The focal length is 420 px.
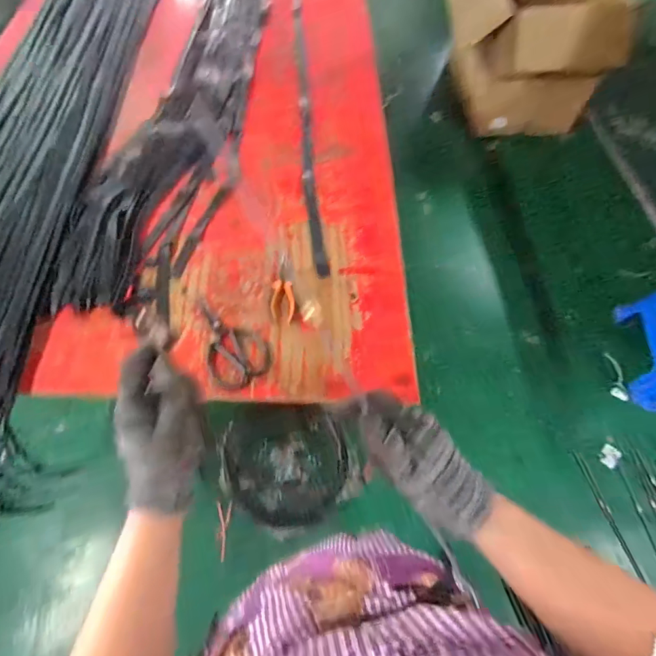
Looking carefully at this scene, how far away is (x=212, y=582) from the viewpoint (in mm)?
1239

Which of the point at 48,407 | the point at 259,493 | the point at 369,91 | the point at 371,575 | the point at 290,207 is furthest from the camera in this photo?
the point at 259,493

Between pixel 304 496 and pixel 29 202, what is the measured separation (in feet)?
3.60

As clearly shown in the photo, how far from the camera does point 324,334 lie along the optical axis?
0.80 meters

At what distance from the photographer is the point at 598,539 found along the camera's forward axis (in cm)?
137.9

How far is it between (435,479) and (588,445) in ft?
4.53

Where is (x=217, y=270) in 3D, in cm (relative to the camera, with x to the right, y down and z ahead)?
(-23.3, -12.4, 83.9)

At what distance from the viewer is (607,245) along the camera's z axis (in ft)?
5.51

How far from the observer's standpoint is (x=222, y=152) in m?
1.00

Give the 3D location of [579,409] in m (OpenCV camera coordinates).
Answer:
(0.806, 0.252, 1.522)

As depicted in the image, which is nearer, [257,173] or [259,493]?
[257,173]

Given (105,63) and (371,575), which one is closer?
(371,575)

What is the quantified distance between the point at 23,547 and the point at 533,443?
1648mm

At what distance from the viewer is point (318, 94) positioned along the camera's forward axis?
1087 millimetres

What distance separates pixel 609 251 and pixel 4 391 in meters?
1.91

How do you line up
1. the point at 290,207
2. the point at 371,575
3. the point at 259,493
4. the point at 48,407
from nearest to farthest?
the point at 371,575
the point at 48,407
the point at 290,207
the point at 259,493

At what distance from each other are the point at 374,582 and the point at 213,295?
0.54 meters

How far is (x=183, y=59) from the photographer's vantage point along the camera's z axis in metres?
1.17

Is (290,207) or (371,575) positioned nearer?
(371,575)

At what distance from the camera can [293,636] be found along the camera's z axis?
45.0 cm

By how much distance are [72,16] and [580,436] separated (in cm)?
215.3

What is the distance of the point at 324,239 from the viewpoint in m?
0.89

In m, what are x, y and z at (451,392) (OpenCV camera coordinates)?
(0.410, 0.210, 1.557)
